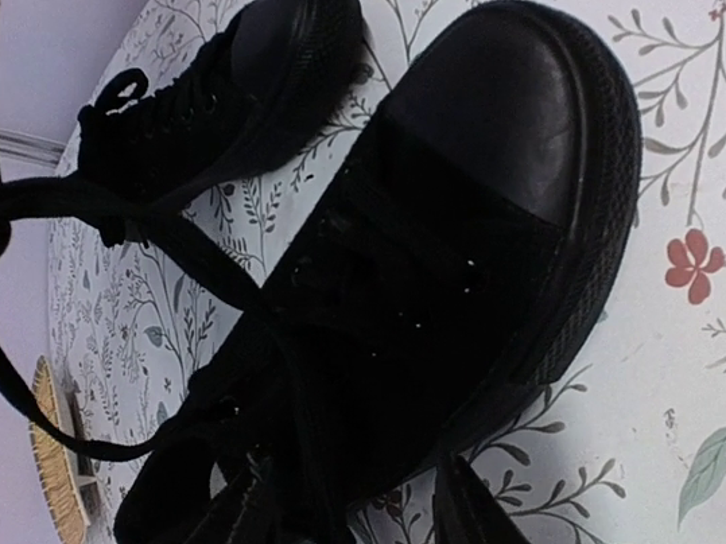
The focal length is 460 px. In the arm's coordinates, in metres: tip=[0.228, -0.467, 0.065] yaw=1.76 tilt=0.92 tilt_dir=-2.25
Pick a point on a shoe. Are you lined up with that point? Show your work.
Shoe: at (259, 89)
Where the gripper would land, going straight down: (425, 451)
Error right in the picture ≈ -0.069 m
Error up in the picture ≈ 0.129 m
Picture right, in the arm's axes = (cos(yaw), sin(yaw)) = (cos(1.76), sin(1.76)) = (-0.188, 0.982)
Picture up, in the arm's axes = (-sin(yaw), cos(yaw)) = (-0.982, -0.188)
Move = error right * picture right + error up * picture up = -0.069 * (-0.188, 0.982) + 0.129 * (-0.982, -0.188) = (-0.114, -0.092) m
New position = tip + move = (0.228, -0.467) + (-0.114, -0.092) = (0.114, -0.559) m
Distance to move = sqrt((-0.114)^2 + (-0.092)^2) = 0.146 m
Lined up (within 0.02 m)? 0.146 >= 0.02, so no
